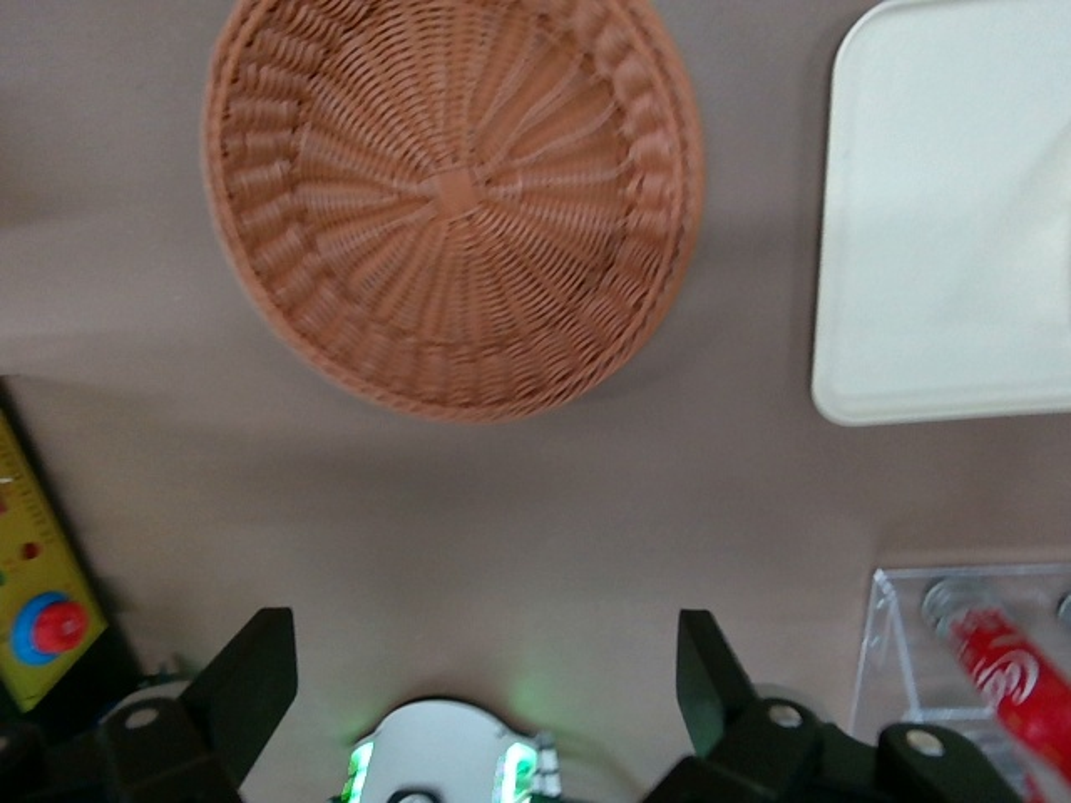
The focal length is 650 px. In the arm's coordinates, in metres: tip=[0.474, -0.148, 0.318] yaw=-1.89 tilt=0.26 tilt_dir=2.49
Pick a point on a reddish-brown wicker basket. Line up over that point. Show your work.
Reddish-brown wicker basket: pixel (456, 184)
Where the gripper would land: (557, 305)
Gap right in the picture ≈ -0.065 m
Gap up in the picture ≈ 0.080 m
Picture right, in the arm's axes = (cos(yaw), sin(yaw)) = (cos(-1.89), sin(-1.89)) = (-0.314, -0.949)
Picture up, in the arm's axes = (-sin(yaw), cos(yaw)) = (0.949, -0.314)
Move = gap right × picture right + gap up × picture up = -0.065 × (-0.314, -0.949) + 0.080 × (0.949, -0.314) = (0.096, 0.037) m
Target = tip + move = (0.474, -0.148) + (0.096, 0.037) = (0.570, -0.111) m
Length of the move = √(0.096² + 0.037²) = 0.103 m
Lined up to begin with (within 0.02 m)? 0.103 ≥ 0.02, so no
